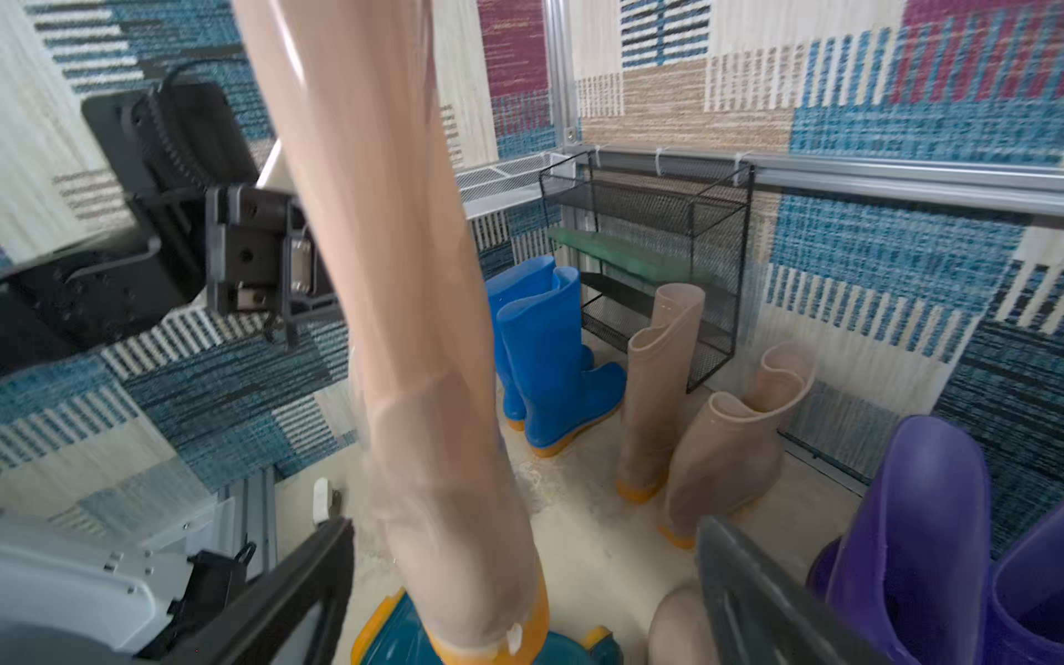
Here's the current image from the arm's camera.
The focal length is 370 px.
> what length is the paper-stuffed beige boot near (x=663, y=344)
0.296 m
